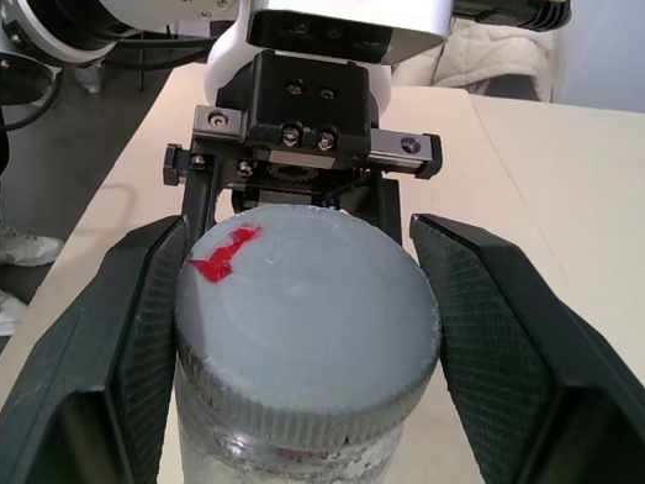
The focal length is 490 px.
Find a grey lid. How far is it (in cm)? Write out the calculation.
Pixel: (310, 317)
Opposite edges: (178, 327), (438, 327)
Apparent size = 438 − 178 = 260 px
Actual size ≈ 4.4 cm
Distance from the camera = focal length × actual size ÷ apparent size = 490 × 4.4 ÷ 260 = 8.3 cm
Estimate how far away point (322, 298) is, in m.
0.084
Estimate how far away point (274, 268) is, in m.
0.088
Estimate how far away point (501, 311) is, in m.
0.067
